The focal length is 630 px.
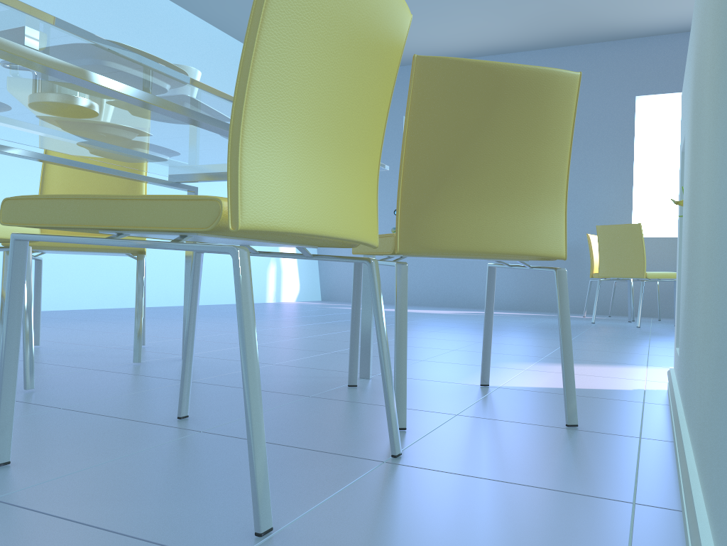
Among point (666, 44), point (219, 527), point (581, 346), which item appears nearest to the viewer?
point (219, 527)

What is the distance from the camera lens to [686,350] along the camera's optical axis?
1.07 metres

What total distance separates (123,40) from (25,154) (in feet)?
11.9

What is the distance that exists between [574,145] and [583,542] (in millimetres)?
5658

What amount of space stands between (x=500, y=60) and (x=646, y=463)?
5759 millimetres

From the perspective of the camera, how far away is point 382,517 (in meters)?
0.74

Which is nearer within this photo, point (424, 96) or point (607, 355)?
point (424, 96)

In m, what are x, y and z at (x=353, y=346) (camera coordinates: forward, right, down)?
(1.60, -0.02, 0.19)

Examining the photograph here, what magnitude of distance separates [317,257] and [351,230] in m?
0.17

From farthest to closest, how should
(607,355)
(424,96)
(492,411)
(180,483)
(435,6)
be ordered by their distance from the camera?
(435,6) > (607,355) > (492,411) > (424,96) > (180,483)

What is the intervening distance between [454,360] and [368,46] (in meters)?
1.49

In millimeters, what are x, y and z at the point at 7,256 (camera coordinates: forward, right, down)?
(1796, -1016, -48)

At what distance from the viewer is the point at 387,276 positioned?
6.64m

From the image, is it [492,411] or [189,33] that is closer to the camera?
[492,411]

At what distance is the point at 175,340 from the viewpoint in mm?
2569

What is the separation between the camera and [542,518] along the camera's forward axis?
76 centimetres

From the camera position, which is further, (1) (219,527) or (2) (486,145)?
(2) (486,145)

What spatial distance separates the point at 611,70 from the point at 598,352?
4.05 m

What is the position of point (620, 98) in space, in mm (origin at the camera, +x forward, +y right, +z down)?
(5709, 2334, -1580)

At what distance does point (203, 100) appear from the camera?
109 cm

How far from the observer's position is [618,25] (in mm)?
5393

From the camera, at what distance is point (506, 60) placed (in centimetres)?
615

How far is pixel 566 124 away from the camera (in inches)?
49.4
